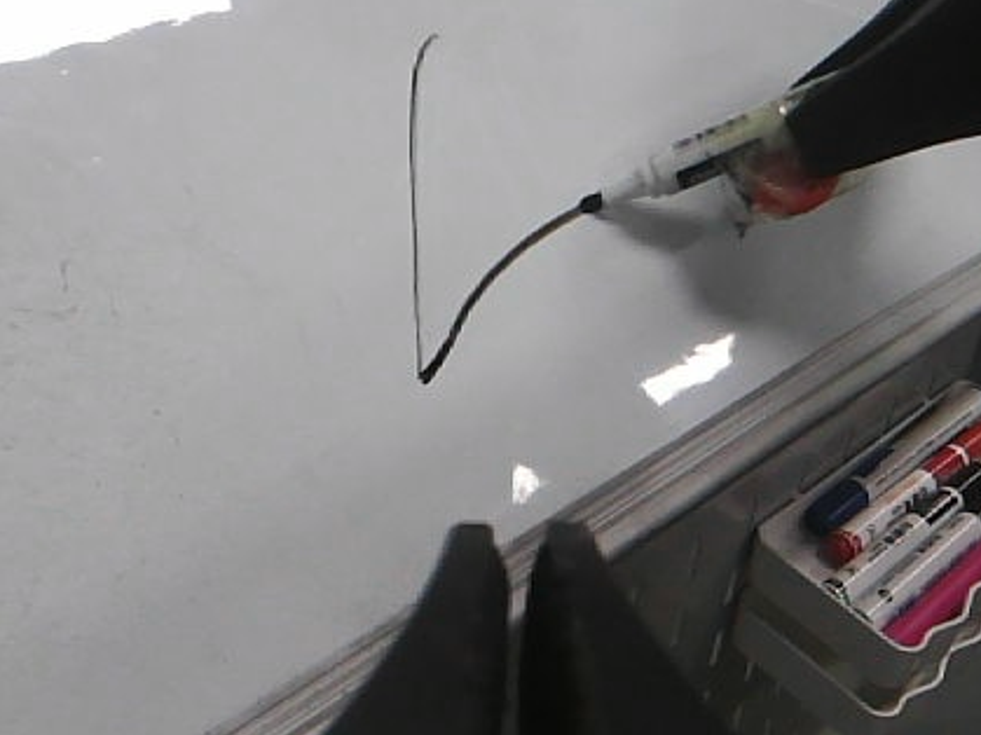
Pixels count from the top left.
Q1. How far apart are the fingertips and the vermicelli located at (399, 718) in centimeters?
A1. No vermicelli visible

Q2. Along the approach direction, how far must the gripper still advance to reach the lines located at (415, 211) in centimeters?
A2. 20.5 cm

